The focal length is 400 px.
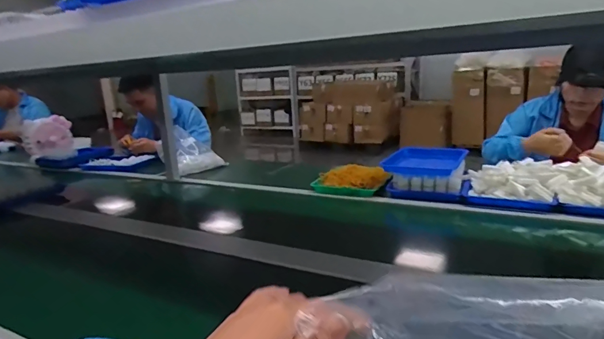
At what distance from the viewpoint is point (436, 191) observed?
48.77 inches

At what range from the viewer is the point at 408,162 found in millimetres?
1444

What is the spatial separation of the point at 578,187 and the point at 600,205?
0.078 meters

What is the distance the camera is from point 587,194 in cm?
105.2

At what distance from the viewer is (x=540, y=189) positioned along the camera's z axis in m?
1.112

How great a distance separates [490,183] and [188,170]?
117.7cm

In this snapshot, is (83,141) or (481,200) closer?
(481,200)

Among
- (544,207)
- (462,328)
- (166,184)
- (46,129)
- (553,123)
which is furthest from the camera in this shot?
(46,129)

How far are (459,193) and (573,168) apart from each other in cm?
31.5

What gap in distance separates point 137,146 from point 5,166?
687mm

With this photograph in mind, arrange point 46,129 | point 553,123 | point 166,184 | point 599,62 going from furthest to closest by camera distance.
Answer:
point 46,129, point 166,184, point 553,123, point 599,62

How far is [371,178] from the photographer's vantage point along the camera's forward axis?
4.346ft

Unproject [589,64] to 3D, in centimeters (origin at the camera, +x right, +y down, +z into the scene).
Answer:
(90.3, -33.1, 124.3)

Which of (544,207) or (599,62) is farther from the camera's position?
(599,62)

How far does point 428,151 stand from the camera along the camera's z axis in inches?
59.67

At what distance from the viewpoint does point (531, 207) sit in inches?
43.10

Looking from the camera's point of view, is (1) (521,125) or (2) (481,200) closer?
(2) (481,200)

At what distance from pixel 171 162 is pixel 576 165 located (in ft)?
4.758

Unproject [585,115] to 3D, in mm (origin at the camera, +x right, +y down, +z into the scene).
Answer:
(956, -181, 1338)

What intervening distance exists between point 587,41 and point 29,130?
2.355 m

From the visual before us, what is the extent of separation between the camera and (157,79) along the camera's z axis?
1579 millimetres

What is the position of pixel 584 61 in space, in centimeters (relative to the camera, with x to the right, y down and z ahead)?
(88.8, -34.1, 124.8)

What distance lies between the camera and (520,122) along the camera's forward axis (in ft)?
4.928
